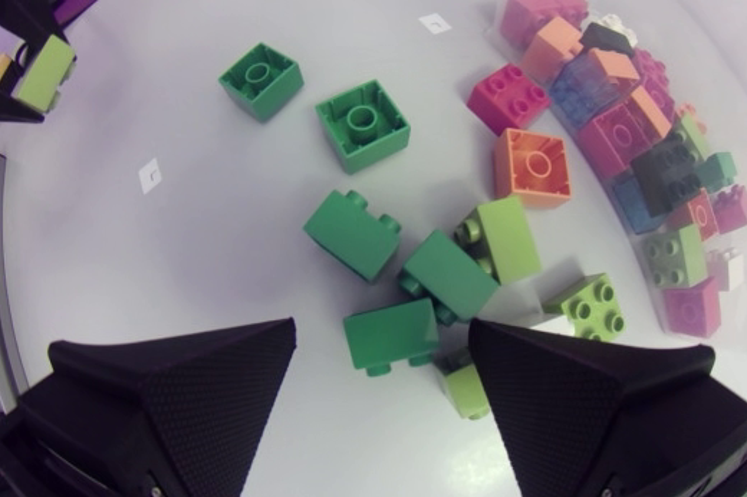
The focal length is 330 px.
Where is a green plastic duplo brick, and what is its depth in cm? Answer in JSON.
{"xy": [391, 335], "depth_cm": 11.0}
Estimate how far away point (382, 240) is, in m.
0.116
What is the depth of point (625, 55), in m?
0.091
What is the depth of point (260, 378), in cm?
8.1
